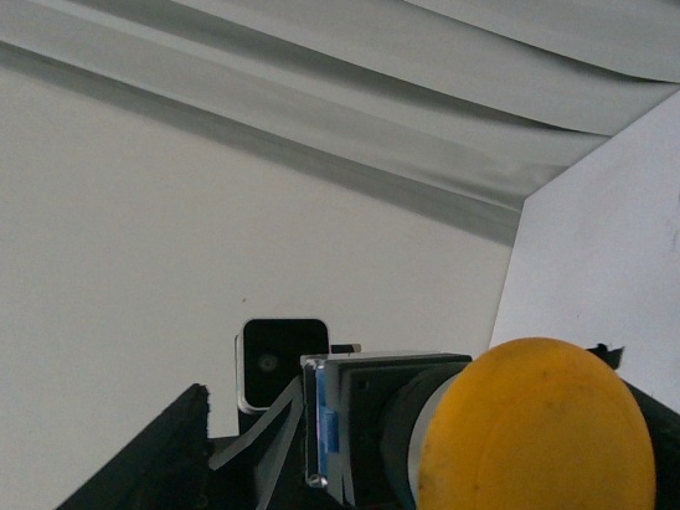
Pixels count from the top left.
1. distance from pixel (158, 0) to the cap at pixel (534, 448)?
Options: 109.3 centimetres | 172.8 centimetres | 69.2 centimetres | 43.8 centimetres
69.2 centimetres
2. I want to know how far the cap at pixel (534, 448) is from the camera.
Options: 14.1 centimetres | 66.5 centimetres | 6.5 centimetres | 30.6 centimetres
6.5 centimetres
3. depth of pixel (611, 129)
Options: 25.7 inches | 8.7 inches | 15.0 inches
25.7 inches
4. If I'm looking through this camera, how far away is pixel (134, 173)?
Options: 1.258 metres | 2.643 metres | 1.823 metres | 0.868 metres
0.868 metres
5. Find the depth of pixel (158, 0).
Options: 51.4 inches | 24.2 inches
24.2 inches
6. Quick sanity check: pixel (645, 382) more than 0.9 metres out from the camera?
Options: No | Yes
No
